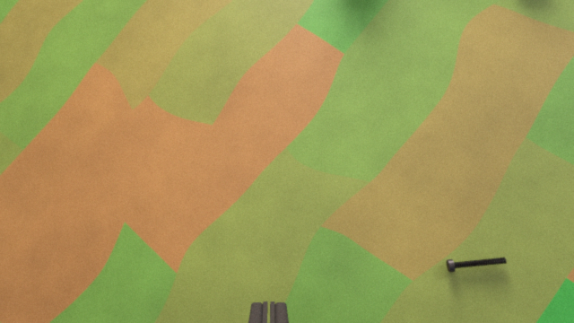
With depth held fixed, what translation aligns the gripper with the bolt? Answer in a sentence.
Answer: Before approaching the bolt, the arm must first move 9.2 cm to the right and 0.7 cm up.
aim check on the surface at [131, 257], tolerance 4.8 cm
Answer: No.
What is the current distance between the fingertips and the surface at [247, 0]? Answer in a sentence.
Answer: The gap between the jaw tips and the surface at [247, 0] is about 19.0 cm.
